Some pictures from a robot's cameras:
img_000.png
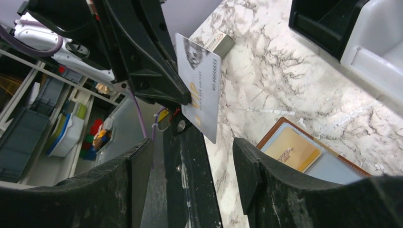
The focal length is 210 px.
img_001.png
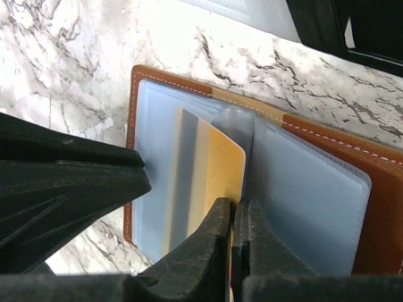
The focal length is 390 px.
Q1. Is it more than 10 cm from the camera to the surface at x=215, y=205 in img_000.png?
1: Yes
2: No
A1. 1: Yes

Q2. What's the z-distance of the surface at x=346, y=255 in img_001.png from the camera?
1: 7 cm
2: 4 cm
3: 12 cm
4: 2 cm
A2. 3: 12 cm

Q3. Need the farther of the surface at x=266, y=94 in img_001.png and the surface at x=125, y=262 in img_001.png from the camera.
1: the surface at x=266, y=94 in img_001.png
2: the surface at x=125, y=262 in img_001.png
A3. 2: the surface at x=125, y=262 in img_001.png

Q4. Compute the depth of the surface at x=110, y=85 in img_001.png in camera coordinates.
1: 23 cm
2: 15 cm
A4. 1: 23 cm

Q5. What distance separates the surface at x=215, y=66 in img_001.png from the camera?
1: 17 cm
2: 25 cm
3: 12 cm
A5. 1: 17 cm

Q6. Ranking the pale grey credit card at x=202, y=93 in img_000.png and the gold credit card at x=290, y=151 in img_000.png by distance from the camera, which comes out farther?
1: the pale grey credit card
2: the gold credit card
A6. 2: the gold credit card

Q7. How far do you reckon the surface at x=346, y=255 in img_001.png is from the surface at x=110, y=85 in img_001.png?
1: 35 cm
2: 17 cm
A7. 2: 17 cm

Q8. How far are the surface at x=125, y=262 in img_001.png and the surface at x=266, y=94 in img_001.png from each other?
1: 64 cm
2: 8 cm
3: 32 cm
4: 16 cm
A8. 4: 16 cm

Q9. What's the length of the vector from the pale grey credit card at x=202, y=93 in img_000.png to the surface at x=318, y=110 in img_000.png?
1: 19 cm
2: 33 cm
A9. 1: 19 cm

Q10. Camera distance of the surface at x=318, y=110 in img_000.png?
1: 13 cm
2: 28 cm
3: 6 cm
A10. 2: 28 cm

